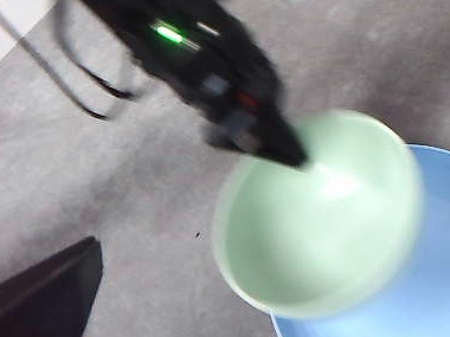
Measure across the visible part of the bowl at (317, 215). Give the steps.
Actual span ≈ 13.9 cm
Opposite edges: (225, 279), (414, 157)
Span in the image = √((414 − 225)² + (279 − 157)²) = 225 px
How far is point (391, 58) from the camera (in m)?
0.53
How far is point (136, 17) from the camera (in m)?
0.30
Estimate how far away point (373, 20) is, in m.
0.57
